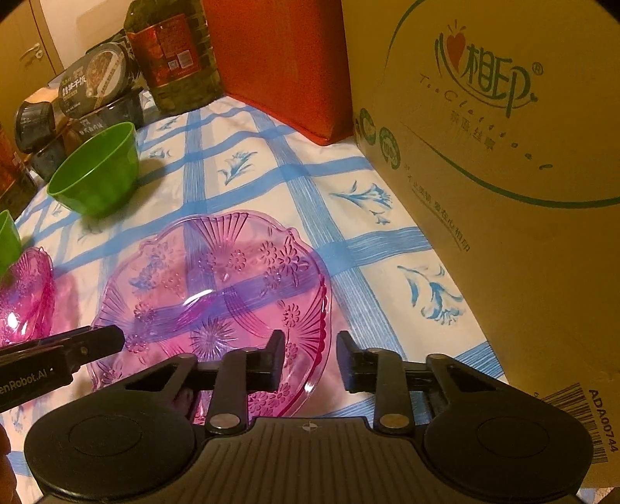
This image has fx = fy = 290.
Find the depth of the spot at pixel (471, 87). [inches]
4.2 inches
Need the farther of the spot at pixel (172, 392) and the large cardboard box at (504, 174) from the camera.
The large cardboard box at (504, 174)
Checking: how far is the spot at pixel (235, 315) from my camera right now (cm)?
21.0 centimeters
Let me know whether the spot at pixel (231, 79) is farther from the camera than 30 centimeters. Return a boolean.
True
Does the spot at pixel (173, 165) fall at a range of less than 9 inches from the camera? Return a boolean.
False
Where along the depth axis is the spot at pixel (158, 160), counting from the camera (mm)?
363 millimeters
